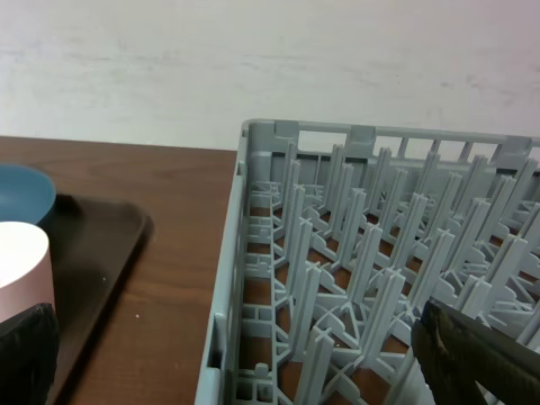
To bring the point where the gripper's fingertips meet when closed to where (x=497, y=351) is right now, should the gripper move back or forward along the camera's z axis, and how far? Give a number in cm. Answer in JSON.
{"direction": "back", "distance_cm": 2.2}

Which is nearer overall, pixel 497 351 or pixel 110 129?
pixel 497 351

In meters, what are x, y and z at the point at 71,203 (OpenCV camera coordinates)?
(-0.239, 0.001, 0.416)

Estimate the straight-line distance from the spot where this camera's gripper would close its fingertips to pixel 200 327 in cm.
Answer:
21.9

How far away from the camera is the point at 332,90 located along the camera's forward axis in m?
0.558

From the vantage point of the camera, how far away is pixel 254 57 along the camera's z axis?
1.744ft

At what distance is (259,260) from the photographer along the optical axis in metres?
0.353

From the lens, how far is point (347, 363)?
0.903ft

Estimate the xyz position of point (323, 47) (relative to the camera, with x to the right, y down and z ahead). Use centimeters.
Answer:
(7.5, -22.0, 52.8)

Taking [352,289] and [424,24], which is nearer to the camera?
[352,289]

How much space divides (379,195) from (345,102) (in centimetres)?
17.7

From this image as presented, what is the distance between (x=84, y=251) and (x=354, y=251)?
0.276m

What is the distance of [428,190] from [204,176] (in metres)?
0.293

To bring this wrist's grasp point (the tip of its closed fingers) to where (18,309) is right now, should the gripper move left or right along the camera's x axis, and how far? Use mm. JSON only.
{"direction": "left", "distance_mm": 150}

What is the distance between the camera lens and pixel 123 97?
55.3cm

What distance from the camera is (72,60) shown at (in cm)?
52.4

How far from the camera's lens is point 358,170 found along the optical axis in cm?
47.8

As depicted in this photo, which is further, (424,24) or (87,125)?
(87,125)

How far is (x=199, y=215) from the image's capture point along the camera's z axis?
438 millimetres

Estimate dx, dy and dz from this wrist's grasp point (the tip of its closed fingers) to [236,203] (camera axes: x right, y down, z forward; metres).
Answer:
(-0.015, -0.034, 0.186)

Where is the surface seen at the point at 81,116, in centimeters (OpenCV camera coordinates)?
(-30.8, -14.1, 56.6)

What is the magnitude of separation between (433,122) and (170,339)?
0.503 metres

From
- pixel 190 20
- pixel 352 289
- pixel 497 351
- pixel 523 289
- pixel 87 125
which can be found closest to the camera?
pixel 497 351

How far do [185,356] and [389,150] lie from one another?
338 mm

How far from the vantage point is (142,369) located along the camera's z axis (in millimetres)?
258

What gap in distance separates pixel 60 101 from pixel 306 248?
19.44 inches

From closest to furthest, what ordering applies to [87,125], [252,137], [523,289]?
[523,289], [252,137], [87,125]
